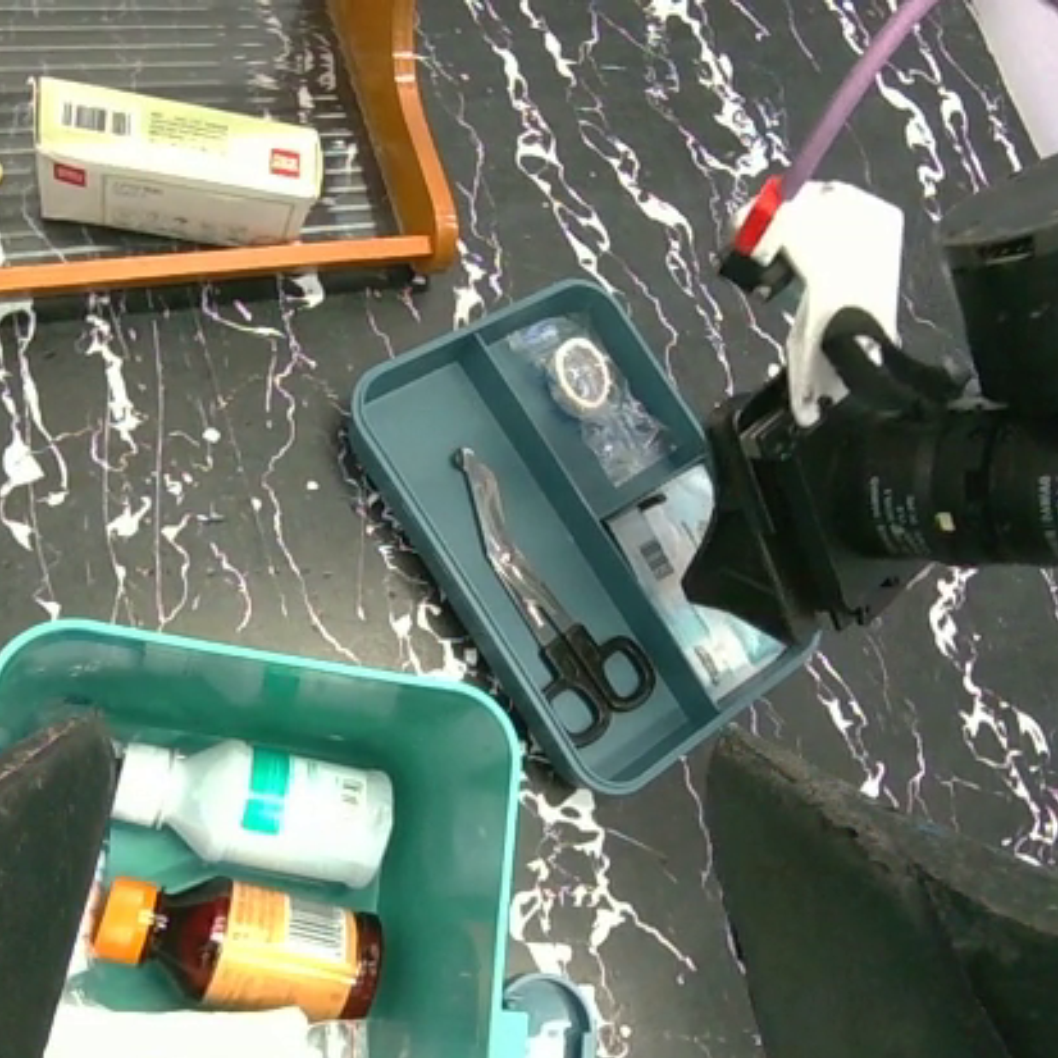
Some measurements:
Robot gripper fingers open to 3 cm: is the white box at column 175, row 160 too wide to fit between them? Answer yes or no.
Yes
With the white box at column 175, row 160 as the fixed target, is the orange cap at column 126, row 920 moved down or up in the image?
Up
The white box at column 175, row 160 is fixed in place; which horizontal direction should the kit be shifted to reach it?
Left
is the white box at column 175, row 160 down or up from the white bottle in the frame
Up
